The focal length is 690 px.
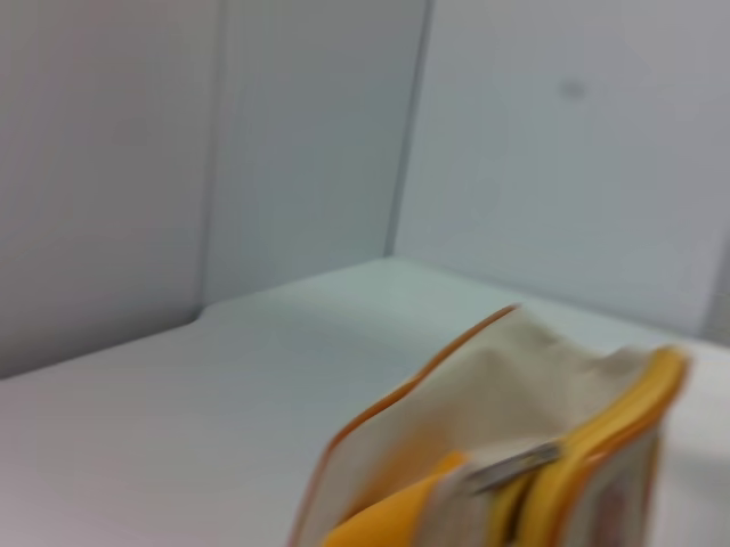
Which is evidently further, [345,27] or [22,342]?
[345,27]

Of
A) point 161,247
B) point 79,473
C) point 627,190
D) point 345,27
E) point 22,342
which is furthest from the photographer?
point 627,190

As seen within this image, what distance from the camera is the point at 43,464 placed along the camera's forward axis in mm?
371

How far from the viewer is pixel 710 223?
0.803 meters

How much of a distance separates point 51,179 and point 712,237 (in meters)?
0.697

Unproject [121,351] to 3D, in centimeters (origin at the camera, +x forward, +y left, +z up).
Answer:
(52.2, 17.6, -5.6)

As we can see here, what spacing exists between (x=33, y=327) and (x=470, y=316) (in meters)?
0.448

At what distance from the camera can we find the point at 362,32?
2.514 feet

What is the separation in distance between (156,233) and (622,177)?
55.6 centimetres

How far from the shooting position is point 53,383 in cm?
45.8

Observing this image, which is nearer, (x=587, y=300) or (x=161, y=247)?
(x=161, y=247)

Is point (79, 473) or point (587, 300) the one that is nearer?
point (79, 473)

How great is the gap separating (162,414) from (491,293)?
526 millimetres

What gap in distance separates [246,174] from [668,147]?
49.2cm

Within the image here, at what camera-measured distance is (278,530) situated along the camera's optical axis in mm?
351

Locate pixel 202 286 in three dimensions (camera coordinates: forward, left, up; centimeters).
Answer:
(63.0, 14.0, -0.9)

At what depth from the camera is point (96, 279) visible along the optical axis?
51.8 centimetres

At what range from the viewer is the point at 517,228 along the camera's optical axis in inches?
35.35

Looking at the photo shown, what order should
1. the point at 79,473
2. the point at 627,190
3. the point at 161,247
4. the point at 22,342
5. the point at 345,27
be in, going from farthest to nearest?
the point at 627,190 → the point at 345,27 → the point at 161,247 → the point at 22,342 → the point at 79,473

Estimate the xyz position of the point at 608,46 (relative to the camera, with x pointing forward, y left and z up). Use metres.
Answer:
(0.820, -0.293, 0.270)

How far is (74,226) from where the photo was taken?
1.601 ft

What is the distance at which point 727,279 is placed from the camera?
0.808m

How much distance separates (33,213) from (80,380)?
114 millimetres
